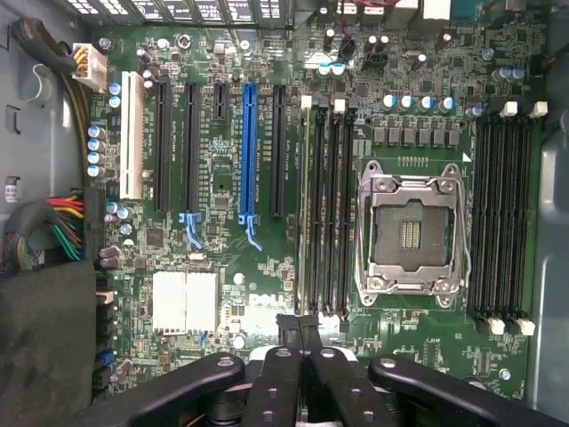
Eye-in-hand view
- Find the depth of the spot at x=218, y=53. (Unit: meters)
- 0.248 meters
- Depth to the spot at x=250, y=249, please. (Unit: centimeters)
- 25.3 centimeters
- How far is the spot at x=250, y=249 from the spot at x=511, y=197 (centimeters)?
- 19.0 centimeters
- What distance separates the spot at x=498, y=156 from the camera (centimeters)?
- 24.5 centimeters
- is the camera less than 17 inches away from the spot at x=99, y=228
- yes
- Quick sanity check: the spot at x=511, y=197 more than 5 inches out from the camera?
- yes
